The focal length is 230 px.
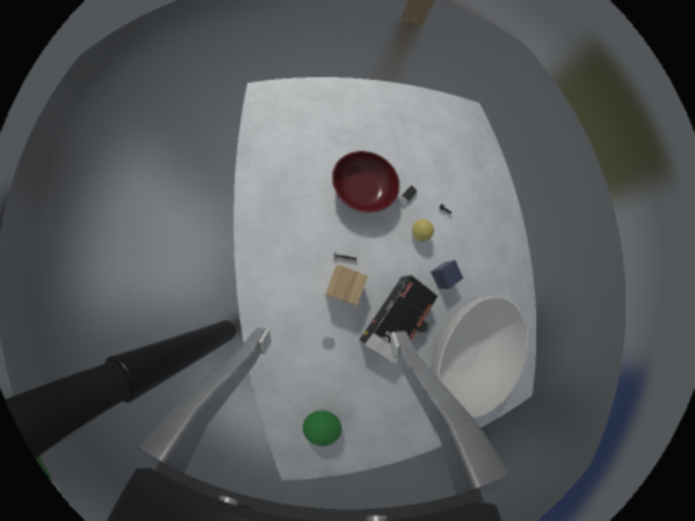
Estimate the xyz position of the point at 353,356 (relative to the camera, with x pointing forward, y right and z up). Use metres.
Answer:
(0.318, 0.009, -0.141)

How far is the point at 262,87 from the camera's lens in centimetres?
35.3

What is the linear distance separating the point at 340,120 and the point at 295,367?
16.57 inches

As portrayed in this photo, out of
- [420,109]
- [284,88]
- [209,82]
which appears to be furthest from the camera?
[209,82]

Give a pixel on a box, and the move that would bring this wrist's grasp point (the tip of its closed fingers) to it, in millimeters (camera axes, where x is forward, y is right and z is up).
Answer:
(399, 315), offset (169, 80, -29)

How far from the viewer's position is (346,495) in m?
0.80

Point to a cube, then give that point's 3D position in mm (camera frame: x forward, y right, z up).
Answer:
(346, 285), at (289, -1, -32)

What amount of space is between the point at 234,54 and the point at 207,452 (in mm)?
2495

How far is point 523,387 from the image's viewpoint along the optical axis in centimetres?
36.4

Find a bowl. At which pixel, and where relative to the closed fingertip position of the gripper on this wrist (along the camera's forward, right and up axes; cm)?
(365, 181), offset (22.6, 4.0, 17.2)

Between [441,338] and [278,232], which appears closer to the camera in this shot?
[441,338]

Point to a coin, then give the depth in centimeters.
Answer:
(327, 342), 31.3 centimeters

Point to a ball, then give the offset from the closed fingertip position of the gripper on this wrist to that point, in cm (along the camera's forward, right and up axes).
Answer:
(322, 428), offset (12.0, -2.3, -17.7)

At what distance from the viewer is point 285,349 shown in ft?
1.00

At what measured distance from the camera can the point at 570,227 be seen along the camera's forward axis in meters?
1.35

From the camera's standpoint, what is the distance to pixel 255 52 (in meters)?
1.07

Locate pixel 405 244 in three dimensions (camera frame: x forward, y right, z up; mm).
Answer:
(354, 91, 25)

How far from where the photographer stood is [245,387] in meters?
0.83

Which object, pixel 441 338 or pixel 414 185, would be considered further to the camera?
pixel 414 185

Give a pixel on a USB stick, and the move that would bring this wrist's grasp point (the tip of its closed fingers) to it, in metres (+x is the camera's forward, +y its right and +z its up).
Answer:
(407, 196), offset (0.231, 0.109, 0.151)

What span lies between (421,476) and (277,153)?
165.2 cm

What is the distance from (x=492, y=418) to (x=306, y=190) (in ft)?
1.91

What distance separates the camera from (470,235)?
0.38 m
